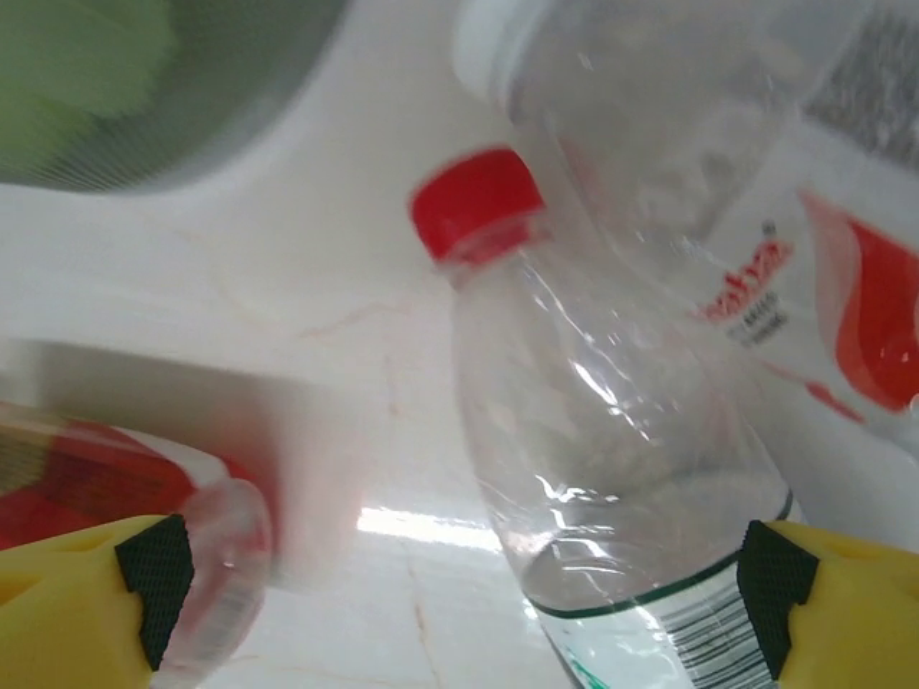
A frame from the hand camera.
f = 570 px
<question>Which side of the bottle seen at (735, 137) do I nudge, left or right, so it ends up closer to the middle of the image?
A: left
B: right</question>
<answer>B</answer>
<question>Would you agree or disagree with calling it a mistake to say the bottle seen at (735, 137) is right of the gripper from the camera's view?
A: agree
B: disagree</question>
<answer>B</answer>
